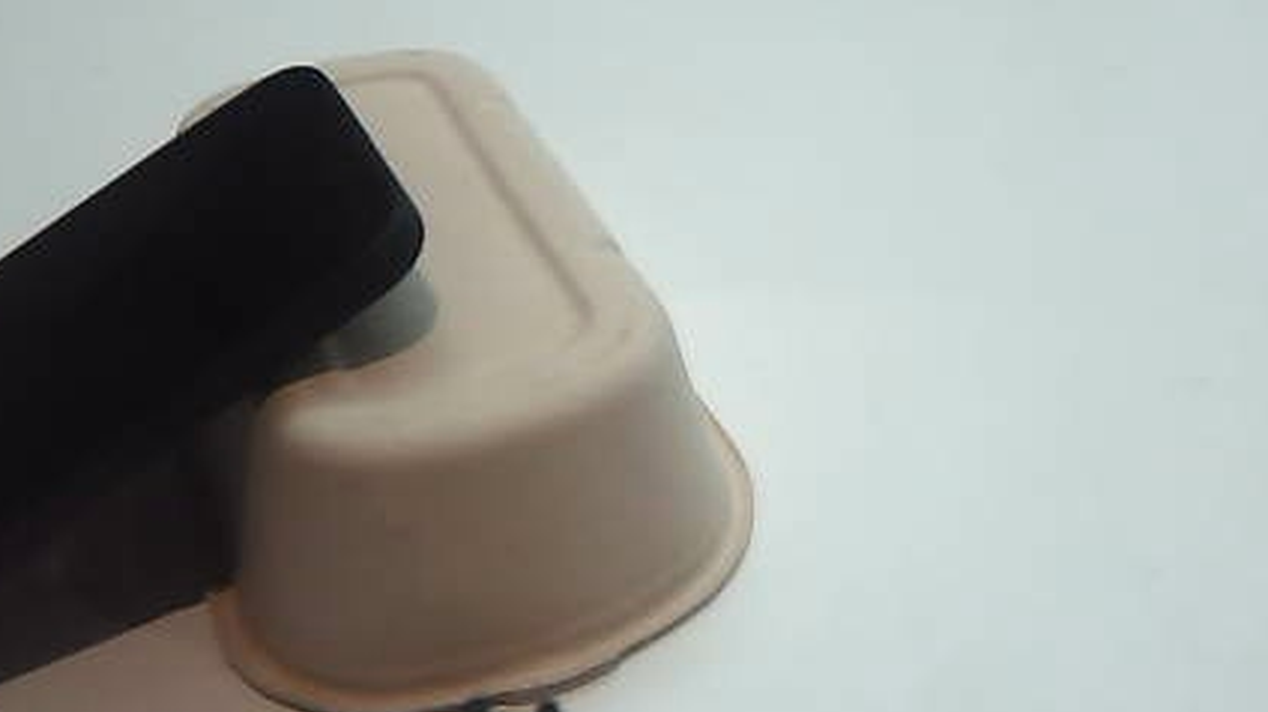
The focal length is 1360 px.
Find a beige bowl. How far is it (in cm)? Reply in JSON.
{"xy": [494, 495], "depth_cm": 24.3}
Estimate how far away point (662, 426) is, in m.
0.261
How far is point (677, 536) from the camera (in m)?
0.267
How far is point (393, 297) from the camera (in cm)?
27.1
